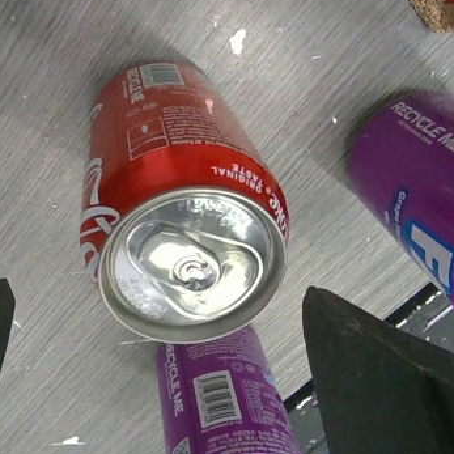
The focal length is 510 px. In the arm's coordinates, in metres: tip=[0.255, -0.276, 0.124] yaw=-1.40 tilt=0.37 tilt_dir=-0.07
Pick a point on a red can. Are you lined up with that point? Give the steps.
Red can: pixel (185, 228)
Where the gripper would land: (155, 292)
Error right in the image ~ 0.008 m
Error up in the image ~ 0.022 m
Image right, in the arm's axes = (cos(yaw), sin(yaw)) = (cos(-1.40), sin(-1.40)) = (0.170, -0.985)
Image up, in the arm's axes = (-sin(yaw), cos(yaw)) = (0.985, 0.170)
Move = error right * image right + error up * image up = 0.008 * (0.170, -0.985) + 0.022 * (0.985, 0.170) = (0.023, -0.004) m
Goal = tip + move = (0.255, -0.276) + (0.023, -0.004) = (0.278, -0.280) m
Distance to move = sqrt(0.023**2 + (-0.004)**2) = 0.023 m
Lined up (within 0.02 m)? 0.023 >= 0.02, so no
